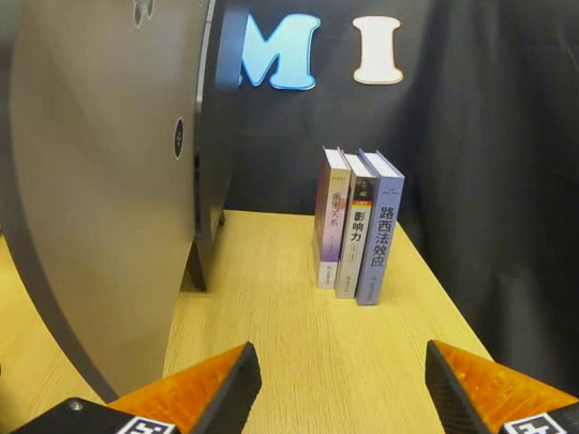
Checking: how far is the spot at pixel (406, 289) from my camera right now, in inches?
Approximately 24in.
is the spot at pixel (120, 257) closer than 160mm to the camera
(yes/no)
No
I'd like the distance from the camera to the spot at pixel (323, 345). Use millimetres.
Estimated at 478mm.
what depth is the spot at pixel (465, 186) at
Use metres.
About 0.85m from the camera.
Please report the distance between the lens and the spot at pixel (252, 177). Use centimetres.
Close to 100cm.
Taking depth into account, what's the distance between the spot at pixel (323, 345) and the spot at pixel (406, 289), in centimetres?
Around 22cm, point to point.
